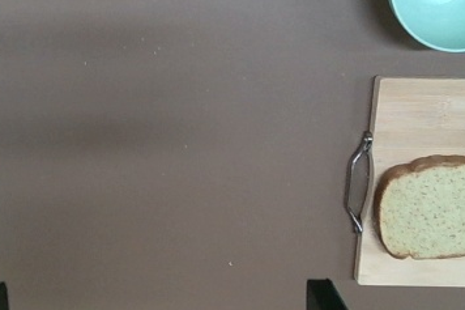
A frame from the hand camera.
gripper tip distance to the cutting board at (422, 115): 44 centimeters.
